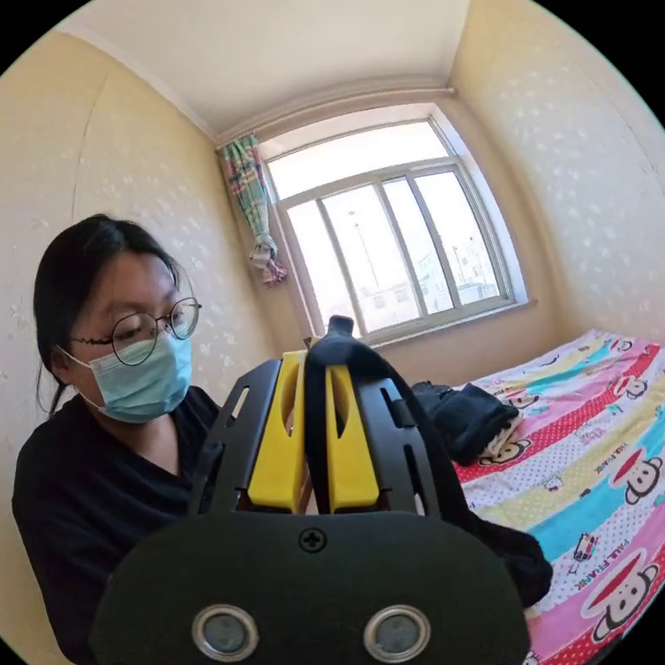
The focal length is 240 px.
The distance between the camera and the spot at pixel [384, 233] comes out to 173 centimeters.
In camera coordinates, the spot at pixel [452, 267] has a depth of 168 centimeters.
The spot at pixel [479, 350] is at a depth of 146 centimeters.
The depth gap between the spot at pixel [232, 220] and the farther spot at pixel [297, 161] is 26 centimeters.
